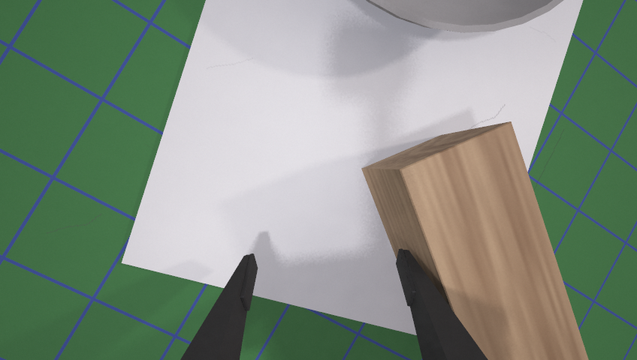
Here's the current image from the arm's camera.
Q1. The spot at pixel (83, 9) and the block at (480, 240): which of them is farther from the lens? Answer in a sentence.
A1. Depth comparison of the spot at pixel (83, 9) and the block at (480, 240): the farther is the spot at pixel (83, 9).

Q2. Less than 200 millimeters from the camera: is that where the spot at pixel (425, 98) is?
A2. yes

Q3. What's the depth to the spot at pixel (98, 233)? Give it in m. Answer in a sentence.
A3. The distance between the lens and the spot at pixel (98, 233) is 0.138 meters.

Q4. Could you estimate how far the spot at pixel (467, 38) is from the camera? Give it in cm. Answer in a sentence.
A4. Measured from the camera, the spot at pixel (467, 38) is 15.9 centimeters away.

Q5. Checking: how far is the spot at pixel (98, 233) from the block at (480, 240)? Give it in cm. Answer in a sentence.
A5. The Euclidean distance from the spot at pixel (98, 233) to the block at (480, 240) measures 17.6 centimeters.

